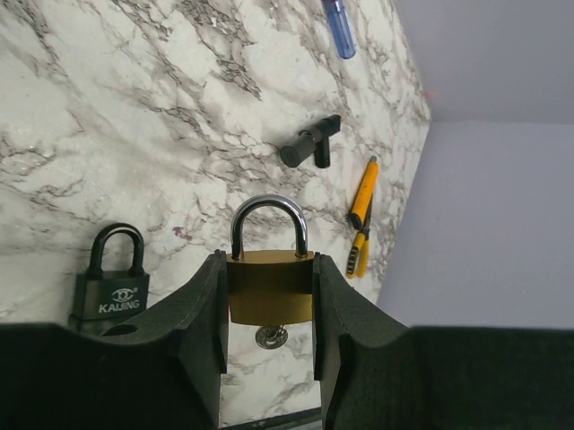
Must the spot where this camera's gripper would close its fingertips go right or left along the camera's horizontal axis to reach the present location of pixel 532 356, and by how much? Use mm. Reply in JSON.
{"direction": "right", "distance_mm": 29}

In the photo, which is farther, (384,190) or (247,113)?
(384,190)

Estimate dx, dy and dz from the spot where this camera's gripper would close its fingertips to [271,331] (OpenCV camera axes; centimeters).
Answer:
(-0.2, 3.0, 0.6)

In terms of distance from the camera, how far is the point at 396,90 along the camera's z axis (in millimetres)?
679

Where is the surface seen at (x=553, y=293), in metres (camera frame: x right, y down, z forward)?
(0.504, 0.141, 0.664)

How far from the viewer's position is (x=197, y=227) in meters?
0.35

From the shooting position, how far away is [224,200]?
1.221ft

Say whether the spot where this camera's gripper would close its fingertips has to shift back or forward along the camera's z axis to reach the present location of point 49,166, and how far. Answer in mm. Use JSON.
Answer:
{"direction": "forward", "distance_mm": 88}

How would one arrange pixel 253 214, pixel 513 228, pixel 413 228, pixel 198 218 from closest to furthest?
pixel 198 218
pixel 253 214
pixel 513 228
pixel 413 228

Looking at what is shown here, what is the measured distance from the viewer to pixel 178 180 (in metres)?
0.32

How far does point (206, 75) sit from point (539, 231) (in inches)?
28.29

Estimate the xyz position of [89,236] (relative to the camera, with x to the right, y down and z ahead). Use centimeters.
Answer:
(-15.4, 1.3, 26.7)

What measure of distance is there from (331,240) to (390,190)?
0.24 meters

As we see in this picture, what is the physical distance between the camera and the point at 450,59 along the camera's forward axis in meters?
0.70

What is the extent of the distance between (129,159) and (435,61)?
0.67m

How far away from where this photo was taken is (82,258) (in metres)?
0.27

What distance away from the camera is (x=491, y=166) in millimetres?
800

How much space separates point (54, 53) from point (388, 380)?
279 mm

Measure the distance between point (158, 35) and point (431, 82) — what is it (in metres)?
0.67

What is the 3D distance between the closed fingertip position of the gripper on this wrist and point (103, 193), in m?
0.19

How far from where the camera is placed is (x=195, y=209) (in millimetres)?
345

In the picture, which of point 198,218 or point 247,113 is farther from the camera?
point 247,113

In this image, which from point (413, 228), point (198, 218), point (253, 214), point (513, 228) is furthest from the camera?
point (413, 228)

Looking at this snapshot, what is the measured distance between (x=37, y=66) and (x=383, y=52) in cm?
53.5

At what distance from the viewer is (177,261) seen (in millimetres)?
338

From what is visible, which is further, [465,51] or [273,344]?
[465,51]

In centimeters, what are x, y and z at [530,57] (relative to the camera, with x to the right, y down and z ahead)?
(43.1, -29.0, 62.3)
